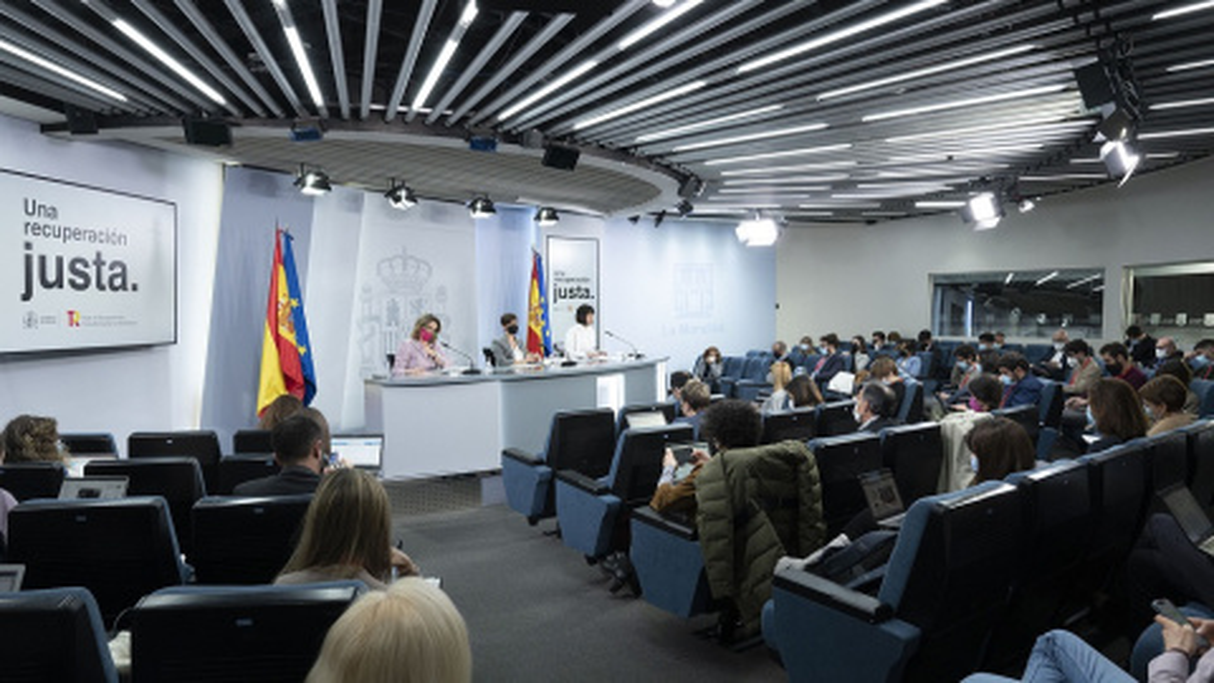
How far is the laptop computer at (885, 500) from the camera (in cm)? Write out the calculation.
Endpoints: (873, 470), (890, 519)
Real span ≈ 23.3 cm
Span in the image = √((890 - 873)² + (519 - 470)²) = 52 px
Focal length ≈ 750 px
Depth = focal length × real span / span in the image = 750 × 23.3 / 52 = 336.1 cm
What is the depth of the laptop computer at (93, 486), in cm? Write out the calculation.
Endpoints: (60, 488), (127, 487)
Real span ≈ 27.5 cm
Span in the image = √((127 - 60)² + (488 - 487)²) = 67 px
Depth = focal length × real span / span in the image = 750 × 27.5 / 67 = 307.8 cm
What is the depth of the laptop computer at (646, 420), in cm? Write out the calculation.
Endpoints: (625, 420), (665, 418)
Real span ≈ 27.4 cm
Span in the image = √((665 - 625)² + (420 - 418)²) = 40 px
Depth = focal length × real span / span in the image = 750 × 27.4 / 40 = 513.8 cm
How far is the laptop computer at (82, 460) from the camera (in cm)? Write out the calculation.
Endpoints: (63, 459), (117, 457)
Real span ≈ 26.4 cm
Span in the image = √((117 - 63)² + (459 - 457)²) = 54 px
Depth = focal length × real span / span in the image = 750 × 26.4 / 54 = 366.7 cm
